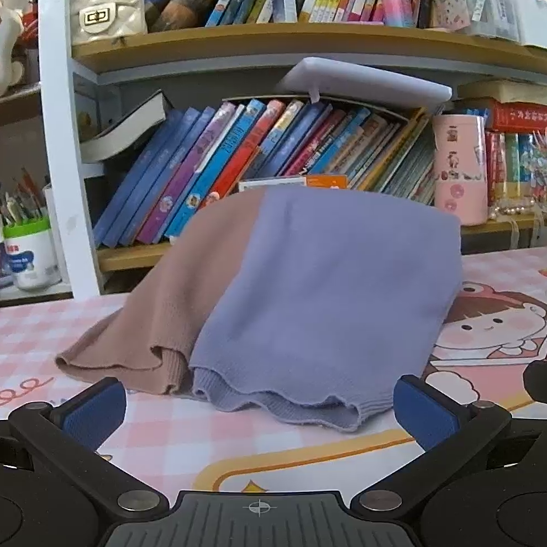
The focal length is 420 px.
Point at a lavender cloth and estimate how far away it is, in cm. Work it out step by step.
Position in the image: (344, 288)
Edges: (240, 270), (429, 354)
Size in pixels = sqrt((429 - 240)**2 + (354 - 270)**2) = 207 px
Real size ~ 15.5 cm
Distance from the camera = focal length * real size / size in pixels = 420 * 15.5 / 207 = 31.4 cm
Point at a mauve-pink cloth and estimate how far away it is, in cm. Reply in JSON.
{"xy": [145, 343], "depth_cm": 30.8}
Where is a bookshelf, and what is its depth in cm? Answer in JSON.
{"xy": [157, 54], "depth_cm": 50.4}
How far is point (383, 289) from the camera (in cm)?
32.1
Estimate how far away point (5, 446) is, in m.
0.076
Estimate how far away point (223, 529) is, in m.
0.053
